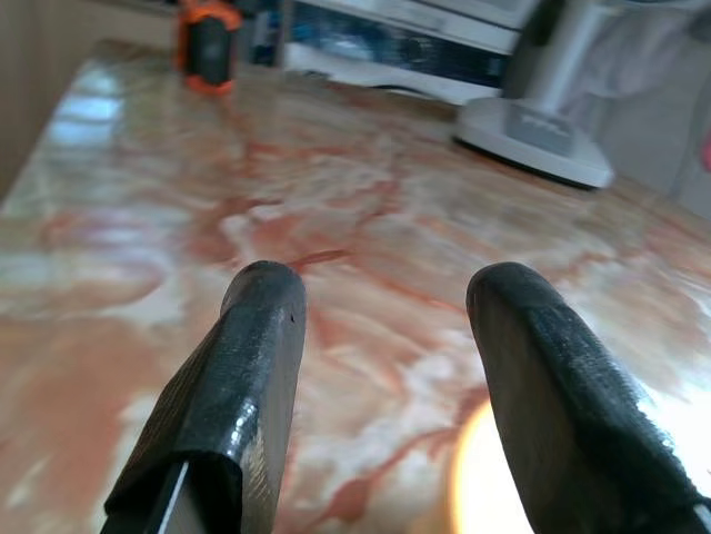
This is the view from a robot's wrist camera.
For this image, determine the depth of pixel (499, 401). 88 millimeters.
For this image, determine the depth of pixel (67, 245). 266 millimeters.
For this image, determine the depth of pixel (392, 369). 253 millimeters.
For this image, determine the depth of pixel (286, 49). 927 millimeters.
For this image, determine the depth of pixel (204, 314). 250 millimeters.
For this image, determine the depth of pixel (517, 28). 1052 millimeters.
